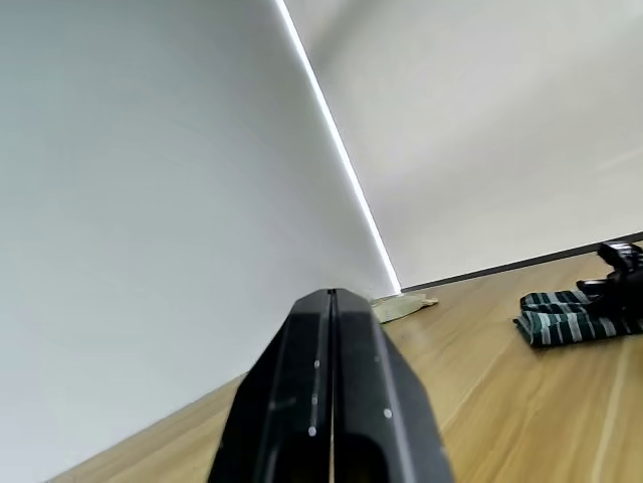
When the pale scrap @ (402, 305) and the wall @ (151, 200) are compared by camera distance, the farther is the pale scrap.
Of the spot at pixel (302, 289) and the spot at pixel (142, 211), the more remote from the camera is the spot at pixel (302, 289).
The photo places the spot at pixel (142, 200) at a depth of 66 cm.
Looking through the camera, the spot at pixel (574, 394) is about 26 cm away.
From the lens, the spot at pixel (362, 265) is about 103 cm away.
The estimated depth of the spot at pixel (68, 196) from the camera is 58 cm.
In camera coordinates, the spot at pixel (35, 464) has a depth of 46 cm.
